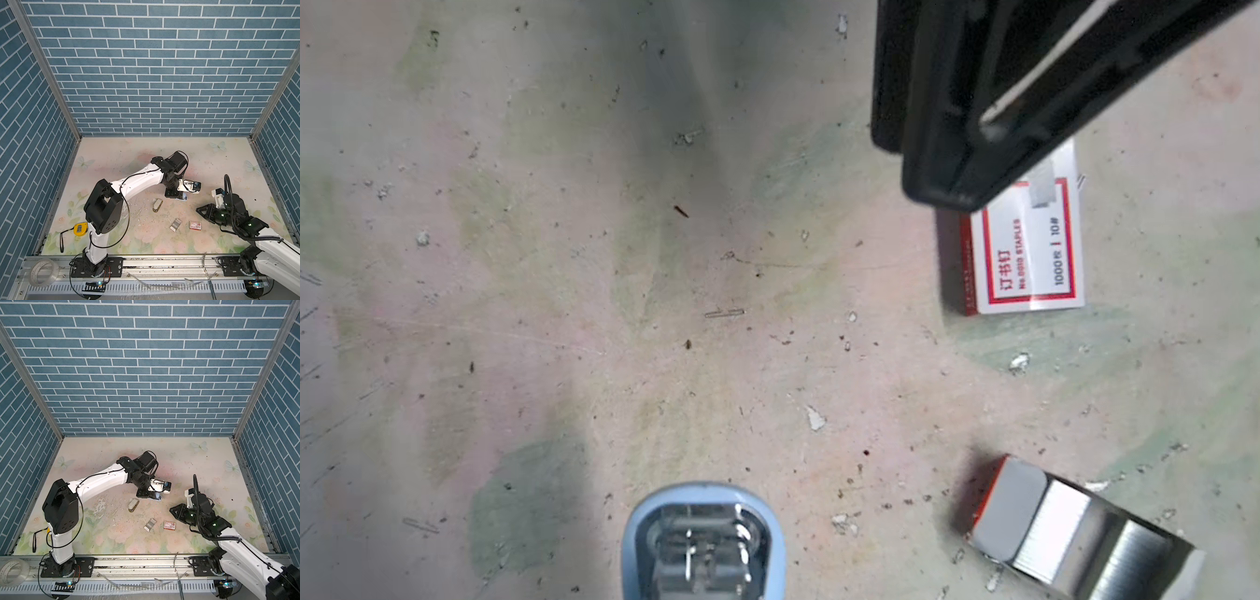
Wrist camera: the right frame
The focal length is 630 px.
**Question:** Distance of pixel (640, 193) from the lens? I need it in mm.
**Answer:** 196 millimetres.

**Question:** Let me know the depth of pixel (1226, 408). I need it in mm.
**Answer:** 205 millimetres.

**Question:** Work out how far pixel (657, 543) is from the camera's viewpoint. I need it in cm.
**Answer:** 9.8 centimetres.

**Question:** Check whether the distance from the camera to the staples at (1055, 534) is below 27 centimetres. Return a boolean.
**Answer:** True

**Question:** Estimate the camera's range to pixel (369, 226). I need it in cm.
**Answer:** 18.9 centimetres.

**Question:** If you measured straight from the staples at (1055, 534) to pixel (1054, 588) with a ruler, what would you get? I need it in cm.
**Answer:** 1.8 centimetres.

